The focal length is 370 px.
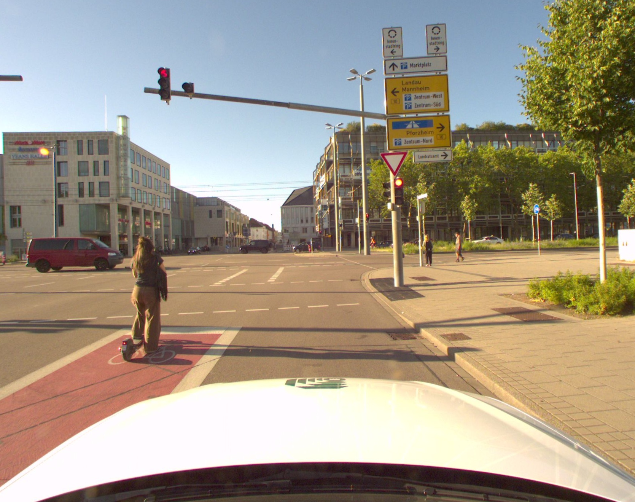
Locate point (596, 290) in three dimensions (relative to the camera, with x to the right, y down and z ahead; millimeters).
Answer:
(4721, 660, 6377)

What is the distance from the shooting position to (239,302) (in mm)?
8950

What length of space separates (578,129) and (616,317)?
3972 millimetres

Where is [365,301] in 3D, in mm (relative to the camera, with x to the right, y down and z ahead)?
(1150, 1193, 8959)

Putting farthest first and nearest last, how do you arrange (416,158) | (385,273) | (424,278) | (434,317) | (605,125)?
(385,273) → (424,278) → (416,158) → (605,125) → (434,317)

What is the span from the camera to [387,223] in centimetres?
6638

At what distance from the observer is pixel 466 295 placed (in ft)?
28.9

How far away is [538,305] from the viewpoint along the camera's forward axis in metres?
7.33

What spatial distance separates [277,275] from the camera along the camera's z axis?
15470mm

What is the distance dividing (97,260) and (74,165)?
4974cm

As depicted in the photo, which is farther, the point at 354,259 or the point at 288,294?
the point at 354,259

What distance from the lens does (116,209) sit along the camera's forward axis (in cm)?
6148

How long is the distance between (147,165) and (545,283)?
260 ft

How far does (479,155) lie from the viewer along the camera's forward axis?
5884 cm

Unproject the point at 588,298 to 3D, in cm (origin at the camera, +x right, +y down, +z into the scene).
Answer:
(469, 80, 652)

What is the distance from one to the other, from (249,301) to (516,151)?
63.0 metres

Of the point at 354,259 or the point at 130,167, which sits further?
the point at 130,167

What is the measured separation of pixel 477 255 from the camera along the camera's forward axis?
2618 centimetres

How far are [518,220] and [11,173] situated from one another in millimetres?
84732

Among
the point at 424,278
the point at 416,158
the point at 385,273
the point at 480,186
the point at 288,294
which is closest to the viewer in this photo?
the point at 288,294

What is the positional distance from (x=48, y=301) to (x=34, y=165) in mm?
65350

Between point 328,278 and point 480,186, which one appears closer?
point 328,278

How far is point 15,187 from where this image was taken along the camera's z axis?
194 feet
